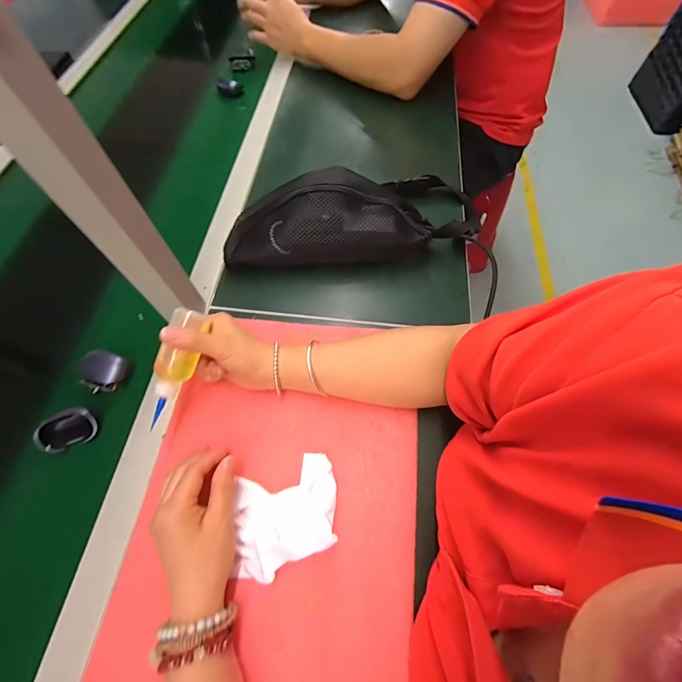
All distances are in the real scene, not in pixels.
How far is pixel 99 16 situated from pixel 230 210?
1.016m

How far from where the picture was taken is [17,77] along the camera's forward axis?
0.195 meters

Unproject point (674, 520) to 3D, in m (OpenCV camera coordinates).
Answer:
(0.112, 0.060, 0.114)

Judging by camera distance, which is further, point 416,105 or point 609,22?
point 609,22

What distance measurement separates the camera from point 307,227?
0.452 meters

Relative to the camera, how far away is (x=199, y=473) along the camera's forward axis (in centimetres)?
30.9

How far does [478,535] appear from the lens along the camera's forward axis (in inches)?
8.46

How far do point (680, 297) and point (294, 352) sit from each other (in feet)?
0.970

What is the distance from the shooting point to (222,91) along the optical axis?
68.6 cm

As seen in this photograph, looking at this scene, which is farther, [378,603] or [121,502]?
[121,502]

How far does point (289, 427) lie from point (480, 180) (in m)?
0.805

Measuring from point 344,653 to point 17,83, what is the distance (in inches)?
18.32

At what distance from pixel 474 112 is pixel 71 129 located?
0.802 m

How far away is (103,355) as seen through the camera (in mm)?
411

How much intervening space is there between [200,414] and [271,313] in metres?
0.150

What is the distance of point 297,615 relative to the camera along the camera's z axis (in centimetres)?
29.6

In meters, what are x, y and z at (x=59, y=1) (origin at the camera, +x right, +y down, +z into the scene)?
(-0.747, -0.902, 0.898)

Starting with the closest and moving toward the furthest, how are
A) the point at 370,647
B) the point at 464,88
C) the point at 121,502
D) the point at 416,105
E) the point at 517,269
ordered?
the point at 370,647 → the point at 121,502 → the point at 416,105 → the point at 464,88 → the point at 517,269

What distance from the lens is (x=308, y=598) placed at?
30.2 cm

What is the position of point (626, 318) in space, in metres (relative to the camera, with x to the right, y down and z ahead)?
(0.122, -0.009, 0.145)

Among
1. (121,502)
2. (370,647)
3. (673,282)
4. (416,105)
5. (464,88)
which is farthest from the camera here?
(464,88)

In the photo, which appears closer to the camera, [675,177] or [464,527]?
[464,527]

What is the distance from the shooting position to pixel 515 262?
1409 mm
